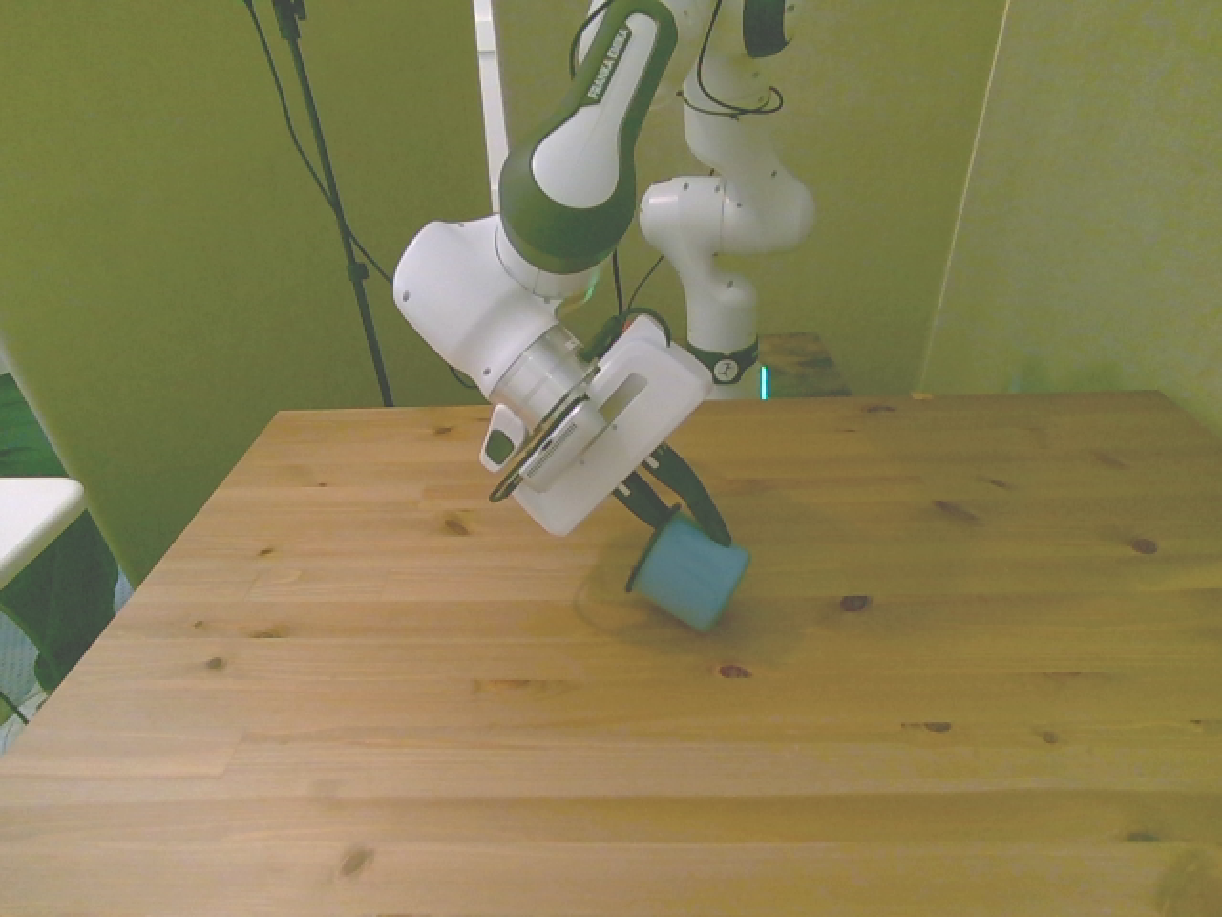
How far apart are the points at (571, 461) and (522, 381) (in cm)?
8.4
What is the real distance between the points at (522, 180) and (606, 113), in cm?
8.9
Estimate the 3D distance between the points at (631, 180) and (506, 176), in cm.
8.9
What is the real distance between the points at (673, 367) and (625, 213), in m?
0.116
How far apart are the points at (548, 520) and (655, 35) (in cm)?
40.3
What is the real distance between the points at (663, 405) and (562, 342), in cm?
9.5
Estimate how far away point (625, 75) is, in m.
0.567
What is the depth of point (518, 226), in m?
0.528
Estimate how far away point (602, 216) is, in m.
0.523
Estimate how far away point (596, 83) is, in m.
0.555
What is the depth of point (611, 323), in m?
0.573
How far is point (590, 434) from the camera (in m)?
0.607
